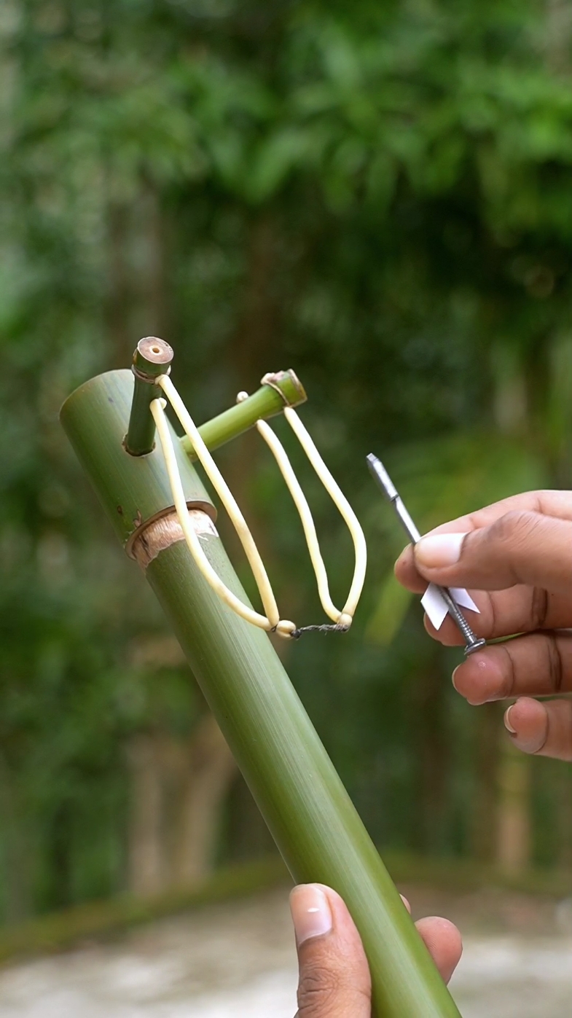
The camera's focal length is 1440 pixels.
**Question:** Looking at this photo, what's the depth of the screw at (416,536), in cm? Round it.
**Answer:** 41 centimetres

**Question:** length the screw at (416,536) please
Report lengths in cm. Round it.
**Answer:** 6 centimetres

